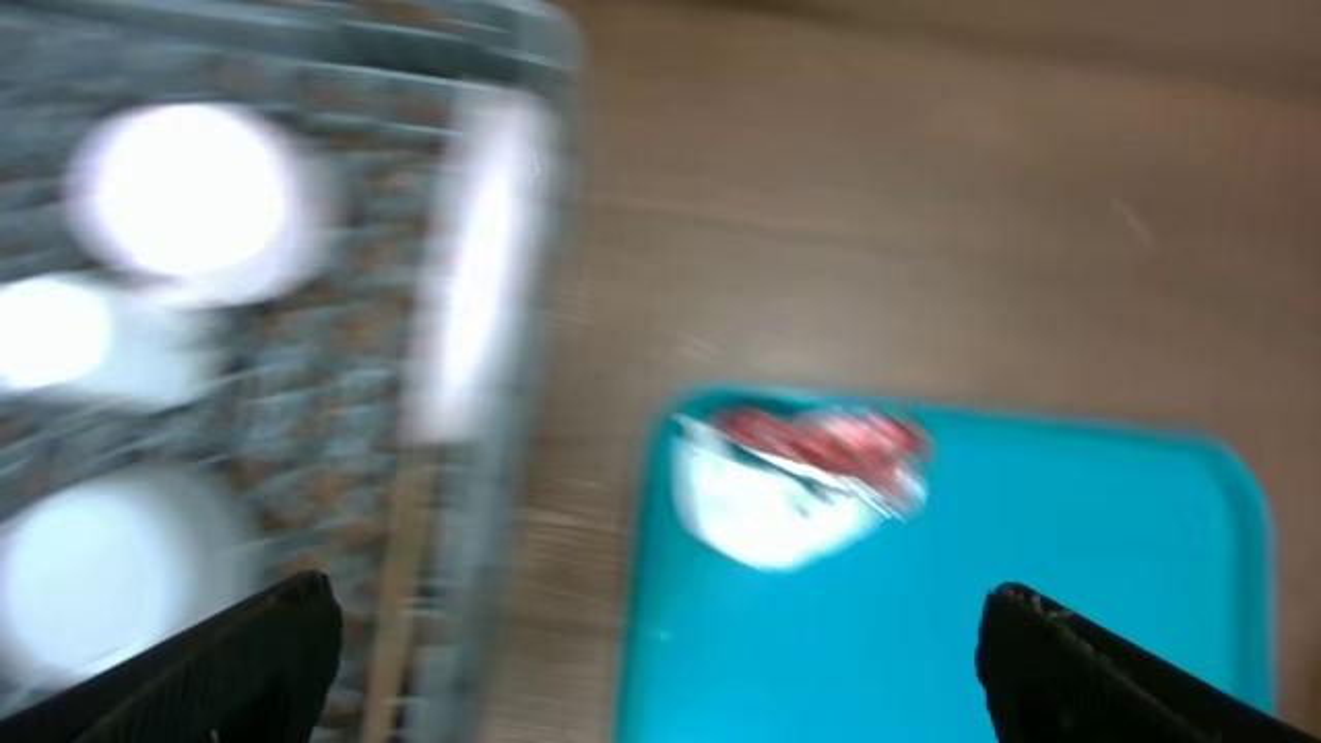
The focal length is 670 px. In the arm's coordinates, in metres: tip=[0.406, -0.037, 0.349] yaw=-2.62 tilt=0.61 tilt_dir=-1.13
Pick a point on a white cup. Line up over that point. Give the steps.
White cup: pixel (104, 347)
Going straight down, the gripper lands at: (629, 506)
Gap right in the picture ≈ -0.272 m
Gap up in the picture ≈ 0.081 m
Picture right, in the arm's axes = (cos(yaw), sin(yaw)) = (cos(-2.62), sin(-2.62)) = (-0.867, -0.498)
Picture up, in the arm's axes = (-sin(yaw), cos(yaw)) = (0.498, -0.867)
Move = gap right × picture right + gap up × picture up = -0.272 × (-0.867, -0.498) + 0.081 × (0.498, -0.867) = (0.276, 0.065) m
Goal = tip + move = (0.406, -0.037) + (0.276, 0.065) = (0.682, 0.028) m
Length of the move = √(0.276² + 0.065²) = 0.284 m
Lined up before the move (within 0.02 m)? 0.284 ≥ 0.02, so no
